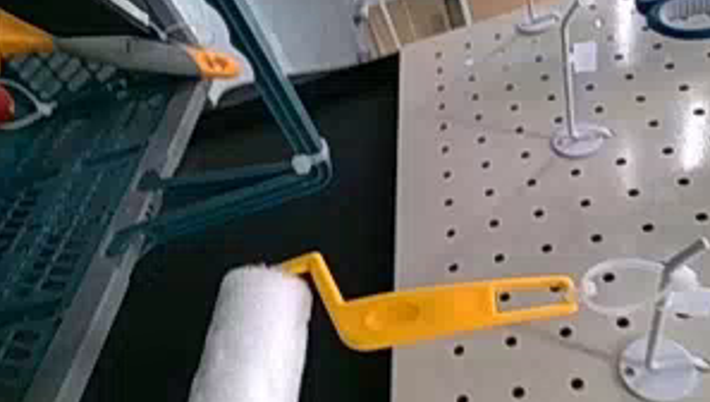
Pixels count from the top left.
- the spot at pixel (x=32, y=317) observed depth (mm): 269
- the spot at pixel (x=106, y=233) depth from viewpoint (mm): 291
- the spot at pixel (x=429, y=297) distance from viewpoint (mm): 199
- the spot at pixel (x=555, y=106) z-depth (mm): 384
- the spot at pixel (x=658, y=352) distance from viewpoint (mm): 227
